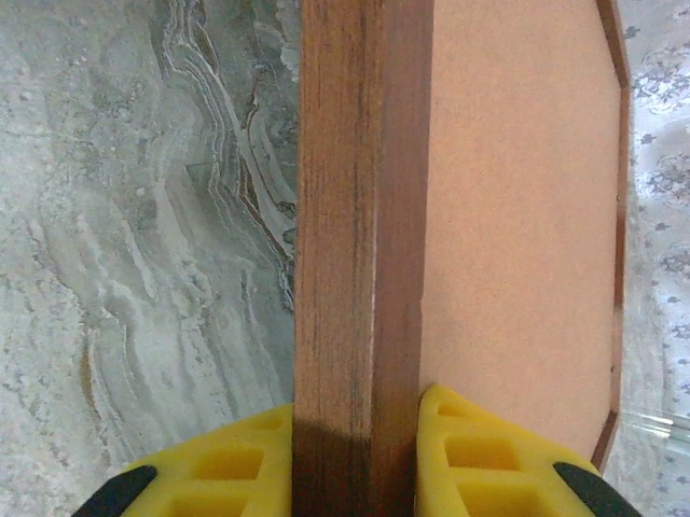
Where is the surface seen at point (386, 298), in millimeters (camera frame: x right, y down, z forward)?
(6, 6, 67)

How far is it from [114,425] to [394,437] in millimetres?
104

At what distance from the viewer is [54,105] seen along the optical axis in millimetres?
119

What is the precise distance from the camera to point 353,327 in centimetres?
6.5

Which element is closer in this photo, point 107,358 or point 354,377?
point 354,377

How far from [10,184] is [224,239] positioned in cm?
6.3

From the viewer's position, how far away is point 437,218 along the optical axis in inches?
4.24

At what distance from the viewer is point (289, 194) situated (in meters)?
0.172

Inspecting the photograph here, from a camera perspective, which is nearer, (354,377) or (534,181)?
(354,377)

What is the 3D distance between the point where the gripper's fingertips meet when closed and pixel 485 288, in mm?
66

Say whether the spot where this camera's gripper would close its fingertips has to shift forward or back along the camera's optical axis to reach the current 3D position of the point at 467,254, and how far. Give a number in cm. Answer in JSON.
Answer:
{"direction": "forward", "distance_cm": 3.0}

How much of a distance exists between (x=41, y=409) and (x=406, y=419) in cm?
10.8

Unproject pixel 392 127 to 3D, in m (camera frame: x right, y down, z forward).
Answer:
(0.007, -0.021, 0.067)

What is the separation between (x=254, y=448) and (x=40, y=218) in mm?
95

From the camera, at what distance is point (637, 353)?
501 mm

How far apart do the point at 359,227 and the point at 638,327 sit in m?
0.568

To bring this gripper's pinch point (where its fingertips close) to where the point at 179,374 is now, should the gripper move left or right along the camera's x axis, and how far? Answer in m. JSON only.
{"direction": "left", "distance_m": 0.058}

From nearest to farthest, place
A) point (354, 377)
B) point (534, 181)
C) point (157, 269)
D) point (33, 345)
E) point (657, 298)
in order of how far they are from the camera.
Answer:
point (354, 377) → point (33, 345) → point (157, 269) → point (534, 181) → point (657, 298)

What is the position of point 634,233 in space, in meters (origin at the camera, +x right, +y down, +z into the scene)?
(0.334, -0.030, 0.484)

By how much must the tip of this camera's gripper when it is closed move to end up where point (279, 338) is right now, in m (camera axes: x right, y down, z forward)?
(-0.028, -0.003, 0.077)

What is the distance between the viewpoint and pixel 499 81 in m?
0.142

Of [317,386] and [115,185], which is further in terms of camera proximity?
[115,185]

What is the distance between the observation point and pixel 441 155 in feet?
0.360

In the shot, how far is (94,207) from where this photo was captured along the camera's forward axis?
126mm

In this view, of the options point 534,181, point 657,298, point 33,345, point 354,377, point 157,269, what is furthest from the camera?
point 657,298

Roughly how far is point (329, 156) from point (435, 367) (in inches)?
2.54

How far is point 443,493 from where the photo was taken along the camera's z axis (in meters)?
0.056
